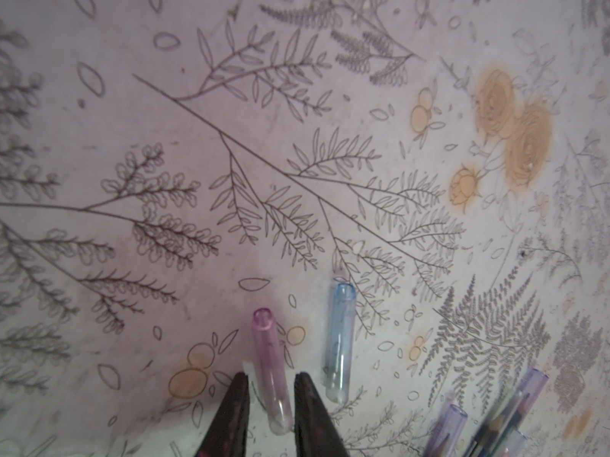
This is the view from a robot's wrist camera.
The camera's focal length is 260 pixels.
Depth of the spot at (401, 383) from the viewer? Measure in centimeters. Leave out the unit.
13.8
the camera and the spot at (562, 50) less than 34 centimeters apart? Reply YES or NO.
YES
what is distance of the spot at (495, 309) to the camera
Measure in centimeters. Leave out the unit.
17.1
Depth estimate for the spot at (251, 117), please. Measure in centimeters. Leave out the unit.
7.6
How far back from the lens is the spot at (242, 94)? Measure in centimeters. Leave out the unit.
7.4
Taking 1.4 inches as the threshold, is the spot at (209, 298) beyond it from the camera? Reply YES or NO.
YES
